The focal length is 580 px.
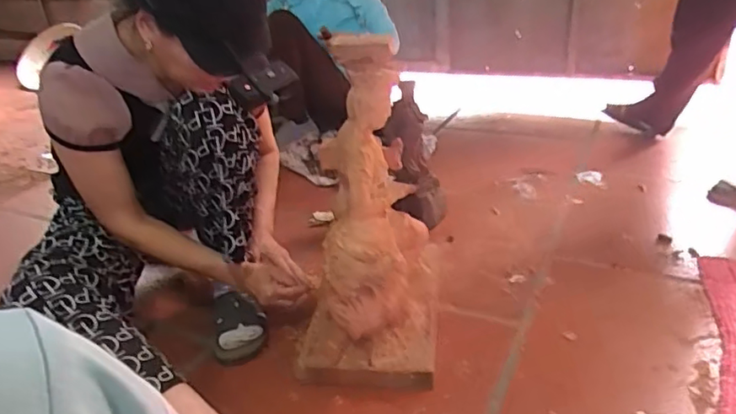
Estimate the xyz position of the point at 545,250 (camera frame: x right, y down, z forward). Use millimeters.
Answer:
(395, 97, 1288)

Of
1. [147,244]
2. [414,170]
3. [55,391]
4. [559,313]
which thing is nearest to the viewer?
[55,391]

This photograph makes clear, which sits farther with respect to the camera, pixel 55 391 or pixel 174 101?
pixel 174 101

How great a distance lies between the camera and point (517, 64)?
7.685ft

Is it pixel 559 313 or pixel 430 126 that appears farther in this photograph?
pixel 430 126

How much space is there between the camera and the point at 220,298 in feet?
3.46

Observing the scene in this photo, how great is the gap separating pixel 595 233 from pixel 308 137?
37.59 inches

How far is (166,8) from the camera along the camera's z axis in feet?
2.68

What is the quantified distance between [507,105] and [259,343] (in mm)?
1512

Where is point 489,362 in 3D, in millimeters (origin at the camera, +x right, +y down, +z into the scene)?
(205, 263, 977)

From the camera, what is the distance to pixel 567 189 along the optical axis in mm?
1569

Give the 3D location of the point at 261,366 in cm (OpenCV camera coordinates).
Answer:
(-18.3, 27.5, 100.0)

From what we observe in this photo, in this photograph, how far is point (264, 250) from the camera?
1.11m

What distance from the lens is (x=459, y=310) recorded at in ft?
3.61

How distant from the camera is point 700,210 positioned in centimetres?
142.4

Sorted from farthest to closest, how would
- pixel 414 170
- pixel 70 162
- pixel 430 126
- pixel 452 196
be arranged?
pixel 430 126, pixel 452 196, pixel 414 170, pixel 70 162

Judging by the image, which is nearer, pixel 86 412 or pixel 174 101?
pixel 86 412

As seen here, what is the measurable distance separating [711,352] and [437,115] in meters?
1.41

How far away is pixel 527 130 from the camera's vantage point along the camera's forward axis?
2.06 metres

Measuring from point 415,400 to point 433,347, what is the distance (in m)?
0.10

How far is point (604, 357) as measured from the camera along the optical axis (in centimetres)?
97.8

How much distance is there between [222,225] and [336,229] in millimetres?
209

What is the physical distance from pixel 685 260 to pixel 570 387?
1.672 ft
